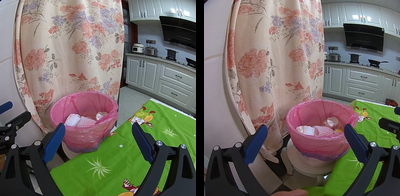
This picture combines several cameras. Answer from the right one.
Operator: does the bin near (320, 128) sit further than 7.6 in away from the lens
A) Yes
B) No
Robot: A) Yes
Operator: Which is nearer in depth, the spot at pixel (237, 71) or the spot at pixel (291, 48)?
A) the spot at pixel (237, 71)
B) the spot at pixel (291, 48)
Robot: A) the spot at pixel (237, 71)
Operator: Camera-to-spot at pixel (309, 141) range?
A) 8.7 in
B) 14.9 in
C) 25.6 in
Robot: A) 8.7 in
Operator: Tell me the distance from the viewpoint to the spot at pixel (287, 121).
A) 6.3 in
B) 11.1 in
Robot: B) 11.1 in
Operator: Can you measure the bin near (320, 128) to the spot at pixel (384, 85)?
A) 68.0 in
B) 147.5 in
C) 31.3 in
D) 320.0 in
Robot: A) 68.0 in
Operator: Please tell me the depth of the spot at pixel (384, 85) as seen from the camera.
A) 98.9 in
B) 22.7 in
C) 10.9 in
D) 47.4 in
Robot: D) 47.4 in
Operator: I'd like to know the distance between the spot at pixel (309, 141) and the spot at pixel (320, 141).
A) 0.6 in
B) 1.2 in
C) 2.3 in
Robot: B) 1.2 in
